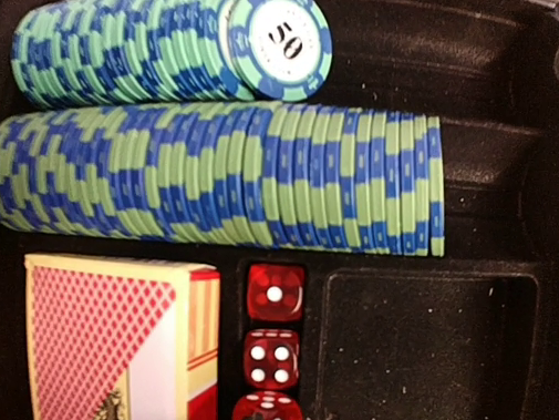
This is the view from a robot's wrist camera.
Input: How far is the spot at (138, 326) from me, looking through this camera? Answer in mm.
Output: Around 92 mm.
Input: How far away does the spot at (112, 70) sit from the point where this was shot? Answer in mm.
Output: Looks like 100 mm.
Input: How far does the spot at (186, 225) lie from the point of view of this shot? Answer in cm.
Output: Approximately 9.4 cm.
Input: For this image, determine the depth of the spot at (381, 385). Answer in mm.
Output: Around 115 mm.
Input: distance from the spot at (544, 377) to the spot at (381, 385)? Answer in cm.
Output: My estimate is 5.5 cm.
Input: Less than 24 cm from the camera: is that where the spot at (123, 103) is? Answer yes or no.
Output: Yes.
